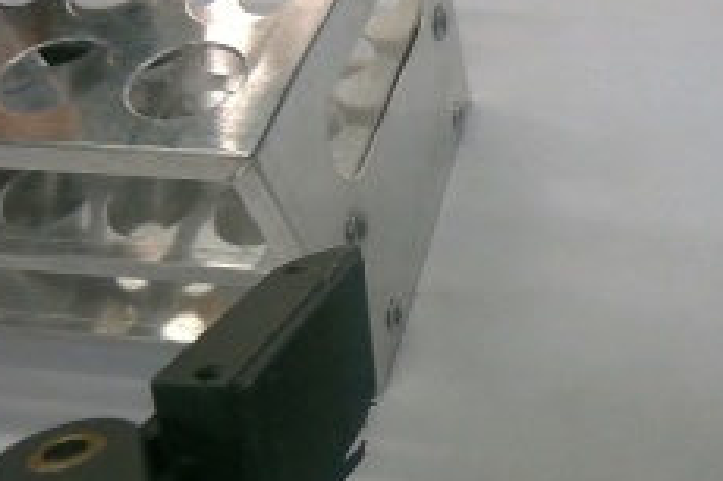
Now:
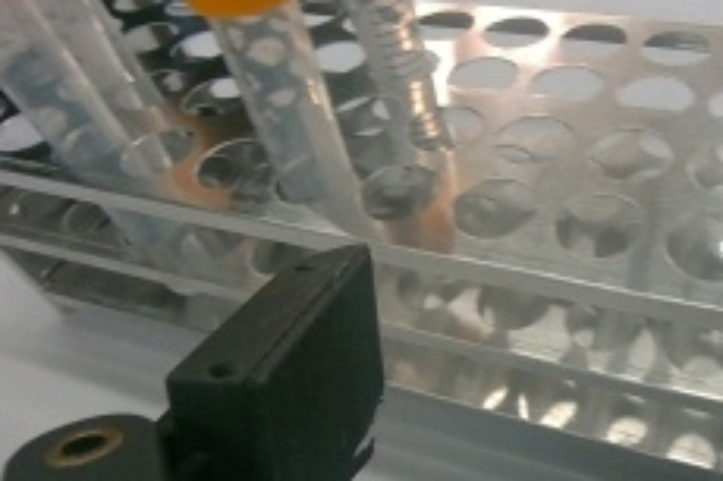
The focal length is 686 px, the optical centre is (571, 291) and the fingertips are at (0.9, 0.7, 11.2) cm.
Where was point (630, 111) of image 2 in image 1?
out of view
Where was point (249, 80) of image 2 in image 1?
out of view
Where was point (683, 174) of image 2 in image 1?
[178, 6]
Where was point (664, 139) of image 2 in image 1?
out of view
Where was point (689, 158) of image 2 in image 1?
out of view
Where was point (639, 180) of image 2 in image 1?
[122, 18]
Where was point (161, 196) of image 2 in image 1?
out of view
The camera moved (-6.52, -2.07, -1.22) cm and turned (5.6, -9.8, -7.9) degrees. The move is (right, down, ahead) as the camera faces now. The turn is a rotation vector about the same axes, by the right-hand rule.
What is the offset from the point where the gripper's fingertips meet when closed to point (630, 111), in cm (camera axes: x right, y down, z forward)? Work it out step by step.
In image 1: out of view, so can't triangulate
Estimated depth ≈ 16.3 cm
Right of the camera = (x - centre x) · depth / focal length = (630 - 571) · 16.3 / 686 = 1.4 cm
Down from the camera = (y - centre y) · depth / focal length = (111 - 291) · 16.3 / 686 = -4.3 cm
Offset = (right, down, depth) - fingertips = (1.4, -4.3, 16.3) - (0.9, 0.7, 11.2) = (0.5, -5.0, 5.1) cm
Would the fingertips close on that exact spot? no
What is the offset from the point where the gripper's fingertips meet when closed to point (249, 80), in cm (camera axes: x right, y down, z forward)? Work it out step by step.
In image 1: out of view, so can't triangulate
Estimated depth ≈ 13.3 cm
Right of the camera = (x - centre x) · depth / focal length = (249 - 571) · 13.3 / 686 = -6.2 cm
Down from the camera = (y - centre y) · depth / focal length = (80 - 291) · 13.3 / 686 = -4.1 cm
Offset = (right, down, depth) - fingertips = (-6.2, -4.1, 13.3) - (0.9, 0.7, 11.2) = (-7.1, -4.8, 2.1) cm
Would the fingertips close on that exact spot? no
